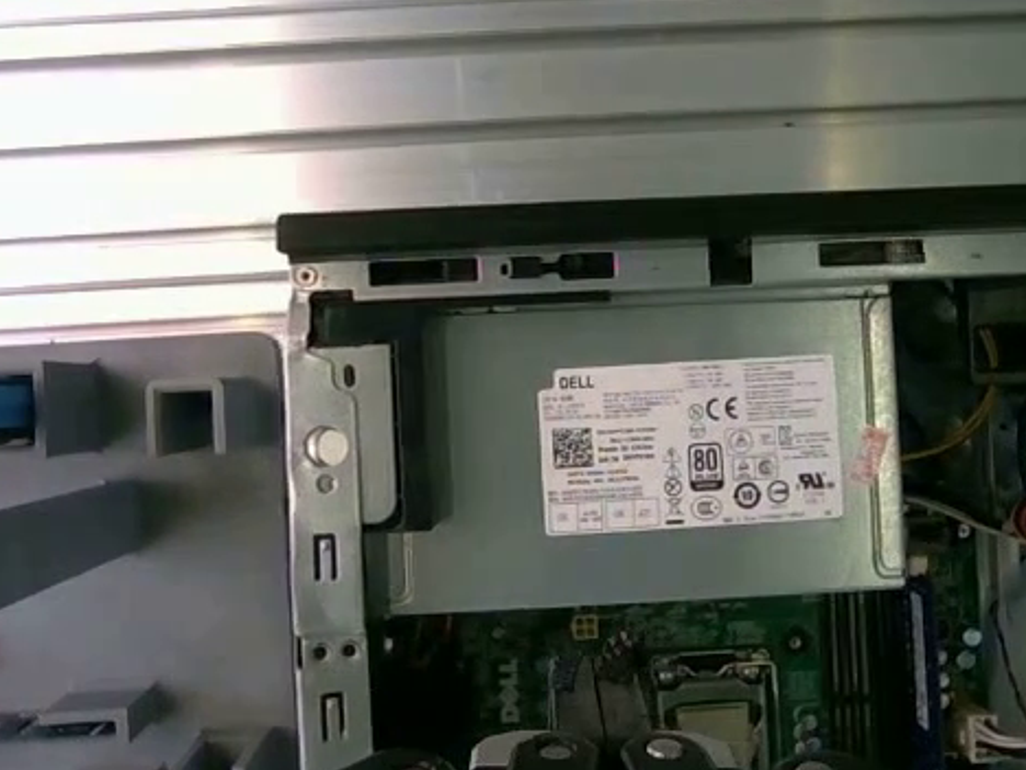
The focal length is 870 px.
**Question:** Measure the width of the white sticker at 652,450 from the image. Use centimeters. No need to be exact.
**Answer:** Approximately 4 cm.

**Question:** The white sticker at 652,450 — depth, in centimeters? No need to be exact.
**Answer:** The white sticker at 652,450 sits about 22 cm away.

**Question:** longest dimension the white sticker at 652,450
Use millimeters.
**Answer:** Around 76 mm long.

